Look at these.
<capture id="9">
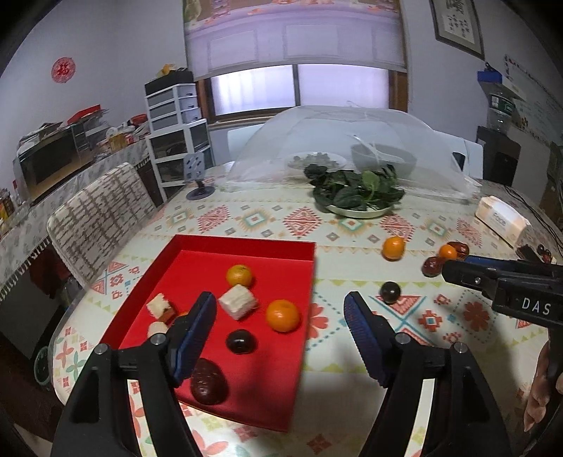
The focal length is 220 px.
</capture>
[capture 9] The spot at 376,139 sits 0.52 metres from the camera.
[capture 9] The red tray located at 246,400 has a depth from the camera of 0.16 metres.
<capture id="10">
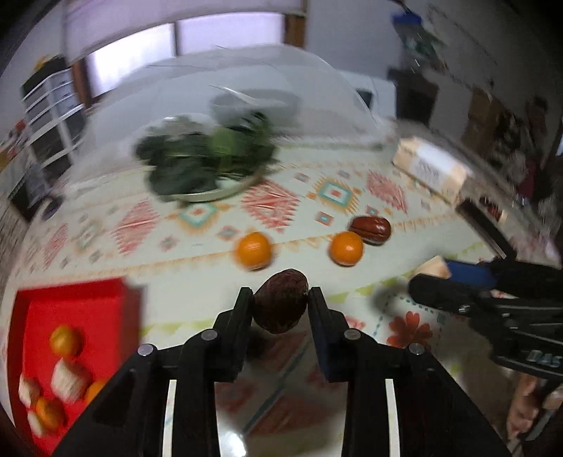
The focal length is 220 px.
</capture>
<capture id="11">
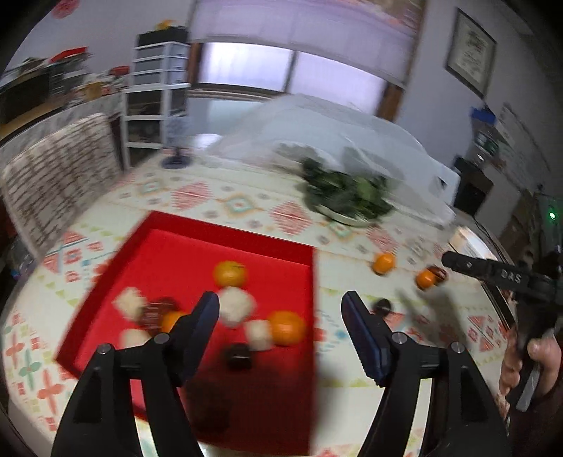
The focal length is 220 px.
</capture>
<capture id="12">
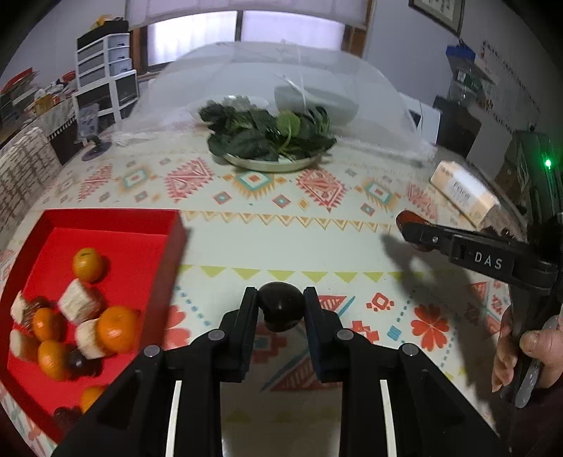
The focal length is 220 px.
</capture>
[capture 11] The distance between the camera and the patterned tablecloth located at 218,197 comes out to 0.37 metres.
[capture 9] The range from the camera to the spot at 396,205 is 0.43 metres.
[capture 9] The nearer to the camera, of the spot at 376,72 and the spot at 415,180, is the spot at 415,180.
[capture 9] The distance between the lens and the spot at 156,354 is 0.06 metres.
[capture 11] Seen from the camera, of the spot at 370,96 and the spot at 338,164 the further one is the spot at 370,96.
